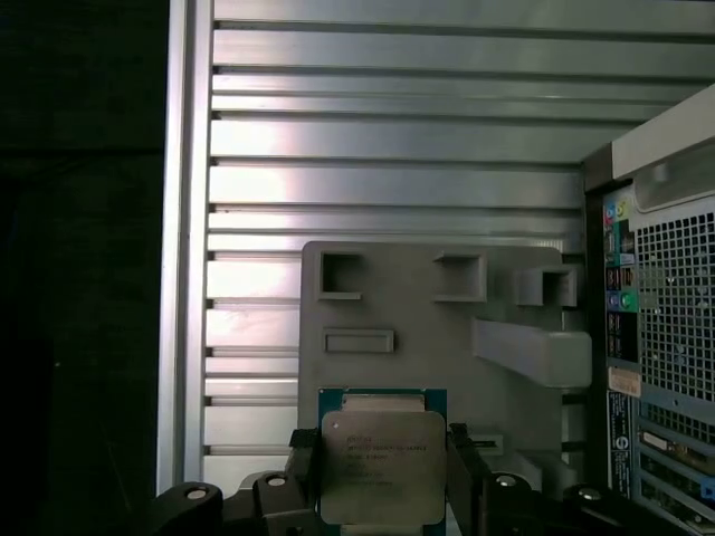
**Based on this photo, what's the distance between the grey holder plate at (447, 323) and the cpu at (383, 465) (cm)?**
I get 22.7 centimeters.

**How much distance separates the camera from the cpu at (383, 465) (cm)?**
About 15.0 centimeters.

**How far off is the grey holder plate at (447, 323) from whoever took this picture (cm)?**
Around 36.5 centimeters.

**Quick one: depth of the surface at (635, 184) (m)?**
That's 0.324 meters.

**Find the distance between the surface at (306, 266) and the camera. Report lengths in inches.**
14.4 inches.

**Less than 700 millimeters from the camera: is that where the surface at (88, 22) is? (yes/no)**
No

